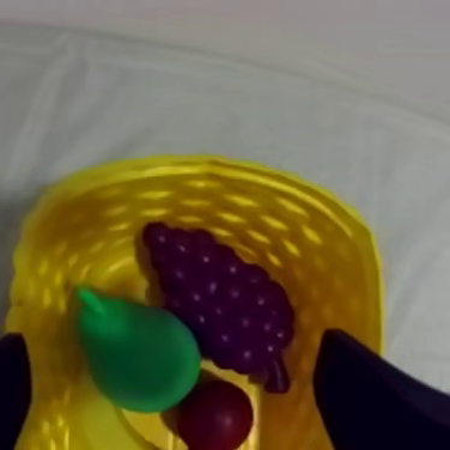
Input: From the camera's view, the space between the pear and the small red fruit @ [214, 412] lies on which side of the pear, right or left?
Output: right
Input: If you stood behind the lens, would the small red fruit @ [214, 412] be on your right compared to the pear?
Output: yes
